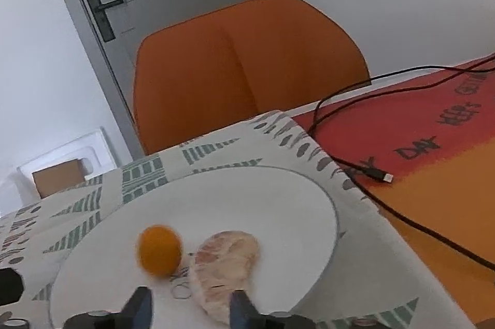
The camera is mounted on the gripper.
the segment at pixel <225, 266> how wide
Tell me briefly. For the segment at pixel <225, 266>, the width is 4.3 cm.
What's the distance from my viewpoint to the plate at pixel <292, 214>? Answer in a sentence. The distance between the camera and the plate at pixel <292, 214> comes out to 26.9 cm.
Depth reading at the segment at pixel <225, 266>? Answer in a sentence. The distance between the lens and the segment at pixel <225, 266> is 25.2 cm.
